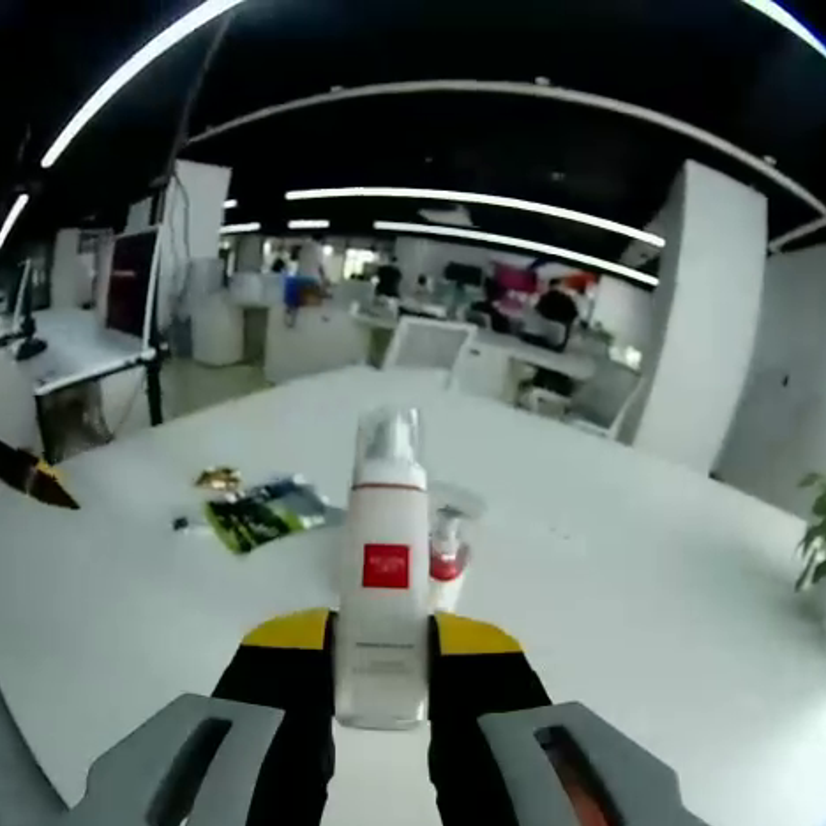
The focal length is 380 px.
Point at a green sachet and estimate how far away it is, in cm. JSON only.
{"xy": [260, 510], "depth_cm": 44.7}
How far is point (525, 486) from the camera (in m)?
0.613
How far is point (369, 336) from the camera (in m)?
2.742
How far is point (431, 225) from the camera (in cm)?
400.1
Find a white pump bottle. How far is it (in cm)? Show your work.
Position in the image: (385, 565)
Endpoints: (343, 567), (427, 570)
Size in pixels = sqrt((427 - 343)^2 + (570 - 567)^2) = 84 px
Physical size: about 2.6 cm
Distance from the camera = focal length * physical size / size in pixels = 380 * 2.6 / 84 = 11.8 cm
